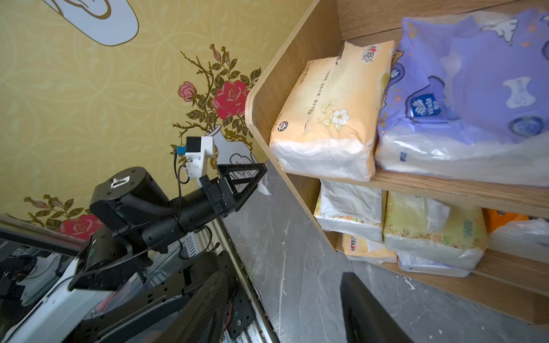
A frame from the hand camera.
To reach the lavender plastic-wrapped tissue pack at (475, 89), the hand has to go right.
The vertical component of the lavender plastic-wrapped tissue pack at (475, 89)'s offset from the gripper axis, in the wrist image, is 3.0 inches up.
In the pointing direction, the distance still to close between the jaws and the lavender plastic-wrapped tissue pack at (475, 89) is 3.2 inches.
